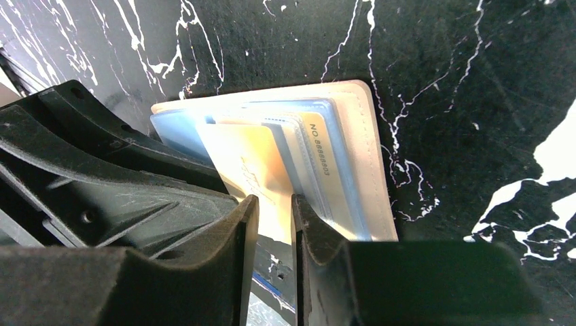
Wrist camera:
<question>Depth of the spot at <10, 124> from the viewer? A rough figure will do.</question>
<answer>Approximately 0.13 m.</answer>
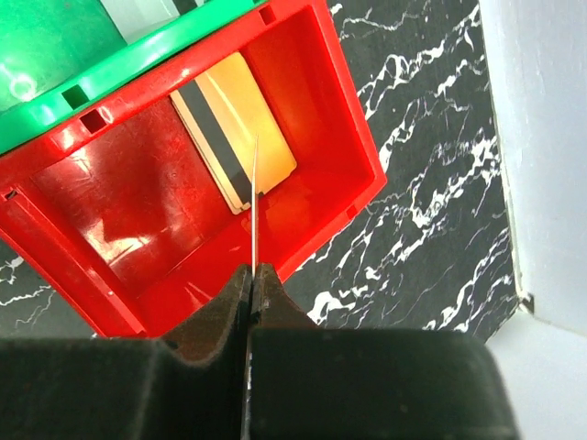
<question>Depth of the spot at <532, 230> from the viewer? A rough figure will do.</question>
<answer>Approximately 0.52 m.</answer>
